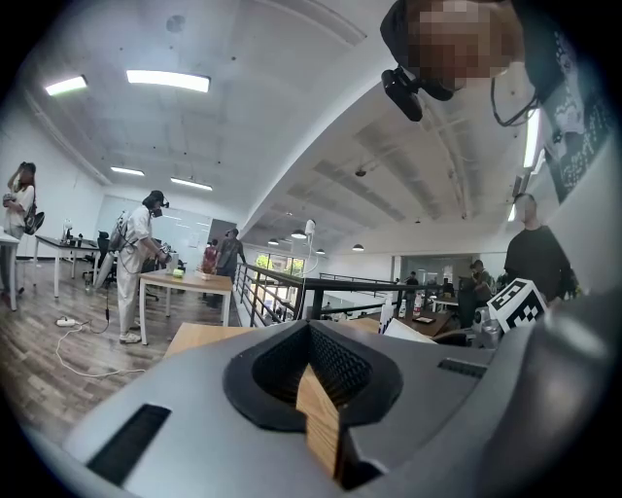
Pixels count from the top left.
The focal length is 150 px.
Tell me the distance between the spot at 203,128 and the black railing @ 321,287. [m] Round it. 4.0m
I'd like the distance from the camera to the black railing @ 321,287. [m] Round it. 1.0m
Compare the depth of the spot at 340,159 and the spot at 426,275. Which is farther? the spot at 426,275
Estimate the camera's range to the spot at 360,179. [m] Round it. 3.7m
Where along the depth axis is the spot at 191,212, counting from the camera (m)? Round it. 4.0m
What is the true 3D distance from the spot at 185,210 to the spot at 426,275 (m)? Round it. 9.4m
